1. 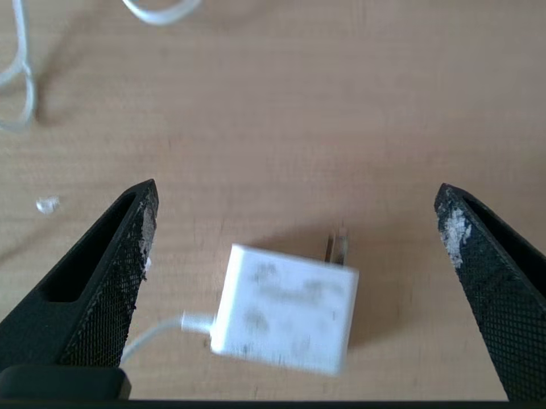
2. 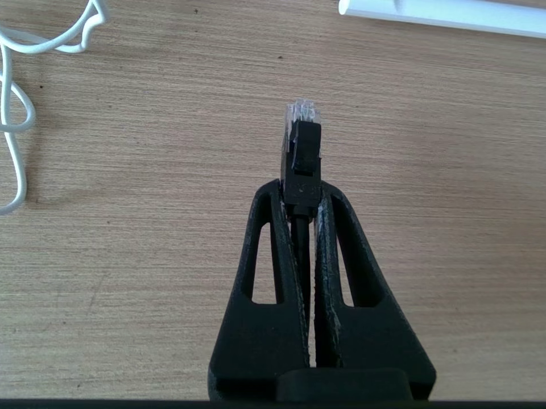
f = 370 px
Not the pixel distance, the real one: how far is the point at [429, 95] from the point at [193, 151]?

approx. 12.2 cm

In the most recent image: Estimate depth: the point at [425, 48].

approx. 19.6 cm

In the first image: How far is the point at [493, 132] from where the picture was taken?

approx. 19.9 cm

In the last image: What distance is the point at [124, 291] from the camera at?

approx. 14.7 cm

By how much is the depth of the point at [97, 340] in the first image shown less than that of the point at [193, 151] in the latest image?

9.2 cm

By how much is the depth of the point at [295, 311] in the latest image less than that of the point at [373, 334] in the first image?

9.3 cm

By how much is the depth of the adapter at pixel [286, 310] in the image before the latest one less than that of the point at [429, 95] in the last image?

5.0 cm

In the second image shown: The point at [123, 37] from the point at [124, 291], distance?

approx. 11.3 cm

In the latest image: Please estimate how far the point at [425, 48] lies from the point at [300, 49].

approx. 6.8 cm

